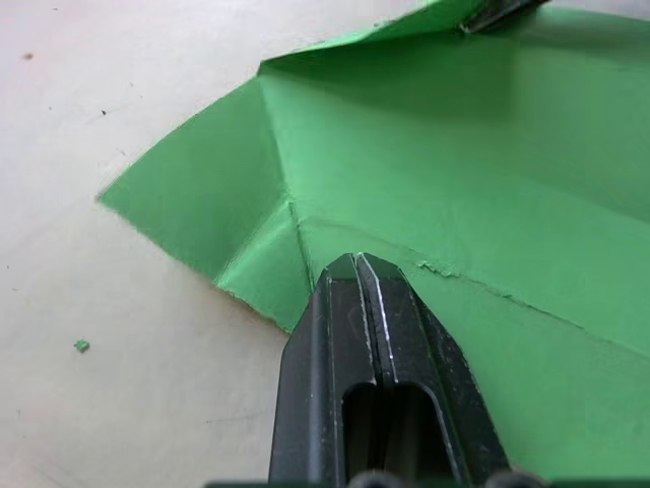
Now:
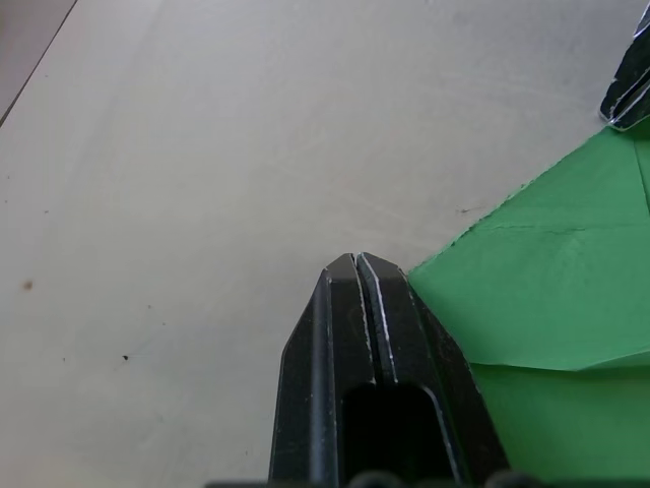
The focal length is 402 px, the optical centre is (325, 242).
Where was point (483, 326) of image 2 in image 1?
[368, 138]
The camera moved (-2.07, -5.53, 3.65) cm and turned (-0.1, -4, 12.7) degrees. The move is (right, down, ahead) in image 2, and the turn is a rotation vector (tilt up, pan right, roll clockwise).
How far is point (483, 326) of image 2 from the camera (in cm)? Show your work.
Match in image 1: (368, 138)
Lens distortion: small
Corrected for the turn = (368, 138) rotated by (0.1, 4, -12.7) degrees = (372, 126)
Shift in y = 126 - 326 = -200 px
Pixels from centre = 126 - 242 = -116 px
Depth = (focal length × move down - pixels from centre × move ahead) / shift = (402 × (-5.53) - (-116) × 3.65) / (-200) = (-2223.06 - (-423.4)) / (-200) = -1799.66 / (-200) = 9.0 cm
